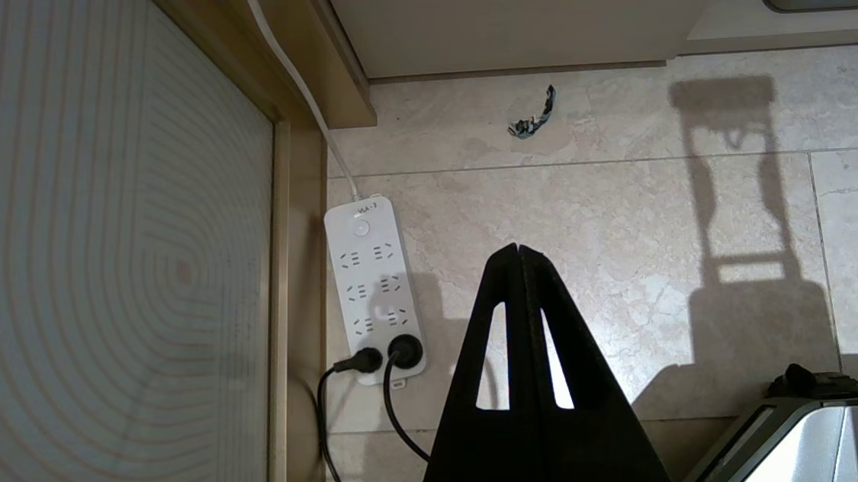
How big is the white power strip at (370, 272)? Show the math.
Real span: about 18.0 cm
Endpoints: (355, 201), (387, 346)
Span in pixels = sqrt((387 - 355)^2 + (346 - 201)^2) = 148 px
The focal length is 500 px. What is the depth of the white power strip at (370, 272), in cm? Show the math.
Depth = focal length * real span / span in pixels = 500 * 18.0 / 148 = 60.8 cm
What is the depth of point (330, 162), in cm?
64.1
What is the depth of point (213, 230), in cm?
41.6
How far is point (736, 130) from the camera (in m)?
0.62
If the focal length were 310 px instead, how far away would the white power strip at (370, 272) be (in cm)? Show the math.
Depth = focal length * real span / span in pixels = 310 * 18.0 / 148 = 37.7 cm
